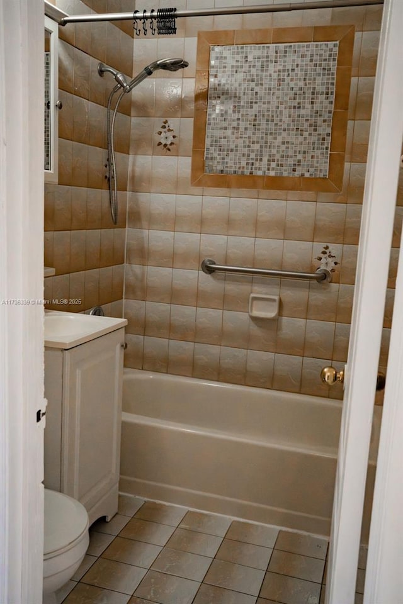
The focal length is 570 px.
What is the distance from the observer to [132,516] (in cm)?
249

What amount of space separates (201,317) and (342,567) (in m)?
2.18

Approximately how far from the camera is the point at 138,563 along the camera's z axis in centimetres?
213

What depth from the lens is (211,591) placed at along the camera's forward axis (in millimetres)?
1997

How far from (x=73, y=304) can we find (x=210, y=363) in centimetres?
87

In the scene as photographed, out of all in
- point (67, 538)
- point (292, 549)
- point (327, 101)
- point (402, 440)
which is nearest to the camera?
point (402, 440)

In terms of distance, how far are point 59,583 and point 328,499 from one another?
1.26 meters

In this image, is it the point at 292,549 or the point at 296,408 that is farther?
the point at 296,408

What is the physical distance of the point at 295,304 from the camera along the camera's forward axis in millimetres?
2980

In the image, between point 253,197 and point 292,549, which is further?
point 253,197

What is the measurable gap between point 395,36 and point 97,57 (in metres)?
2.12

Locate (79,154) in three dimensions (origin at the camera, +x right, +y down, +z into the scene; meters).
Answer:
(-0.56, -0.68, 2.63)

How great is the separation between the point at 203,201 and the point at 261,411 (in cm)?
116

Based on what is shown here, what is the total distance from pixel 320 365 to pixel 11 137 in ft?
7.41

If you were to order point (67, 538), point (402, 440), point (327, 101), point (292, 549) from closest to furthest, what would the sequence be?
point (402, 440) → point (67, 538) → point (292, 549) → point (327, 101)

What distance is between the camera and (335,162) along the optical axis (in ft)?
9.27

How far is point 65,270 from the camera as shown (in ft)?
8.63

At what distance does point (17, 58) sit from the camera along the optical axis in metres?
1.02

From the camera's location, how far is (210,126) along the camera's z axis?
298 centimetres

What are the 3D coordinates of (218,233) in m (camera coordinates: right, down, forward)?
(0.09, -0.37, 3.06)

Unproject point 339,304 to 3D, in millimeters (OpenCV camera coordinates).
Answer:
(703, 14, 2918)

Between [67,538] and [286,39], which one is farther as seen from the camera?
[286,39]

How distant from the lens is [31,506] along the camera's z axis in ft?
3.90
